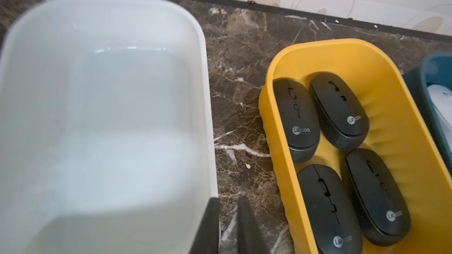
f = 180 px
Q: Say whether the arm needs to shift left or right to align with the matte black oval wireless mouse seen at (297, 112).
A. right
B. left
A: A
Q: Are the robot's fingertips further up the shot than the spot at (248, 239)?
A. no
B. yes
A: B
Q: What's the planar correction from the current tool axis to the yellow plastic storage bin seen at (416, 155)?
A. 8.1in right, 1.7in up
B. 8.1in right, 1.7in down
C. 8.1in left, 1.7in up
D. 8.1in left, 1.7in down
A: B
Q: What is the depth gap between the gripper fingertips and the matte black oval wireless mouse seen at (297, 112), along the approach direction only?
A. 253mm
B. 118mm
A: B
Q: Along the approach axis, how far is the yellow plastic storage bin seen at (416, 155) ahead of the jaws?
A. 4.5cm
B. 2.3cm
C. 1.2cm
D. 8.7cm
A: D
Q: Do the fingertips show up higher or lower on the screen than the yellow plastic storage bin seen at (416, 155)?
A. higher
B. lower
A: B
